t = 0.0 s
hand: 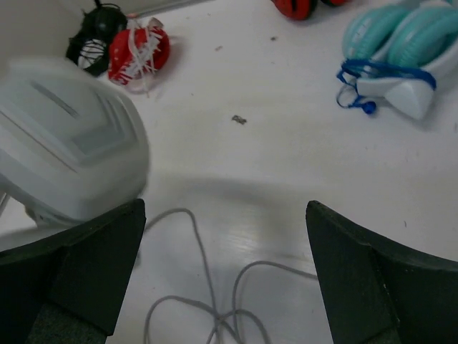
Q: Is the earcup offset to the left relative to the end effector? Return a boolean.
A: false
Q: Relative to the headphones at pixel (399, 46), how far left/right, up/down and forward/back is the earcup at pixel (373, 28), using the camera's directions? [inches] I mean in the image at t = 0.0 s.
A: 1.0 inches to the left, 1.1 inches up and 0.5 inches forward
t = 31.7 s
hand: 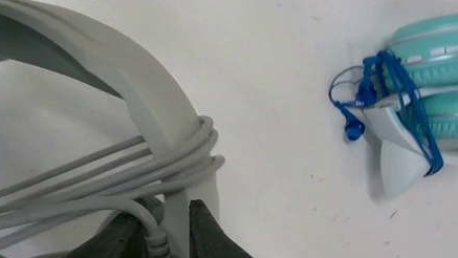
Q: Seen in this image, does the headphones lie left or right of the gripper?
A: right
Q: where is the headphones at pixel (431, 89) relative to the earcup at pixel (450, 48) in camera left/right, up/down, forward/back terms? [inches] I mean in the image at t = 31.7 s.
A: 0.1 inches to the left, 1.1 inches down and 0.8 inches forward
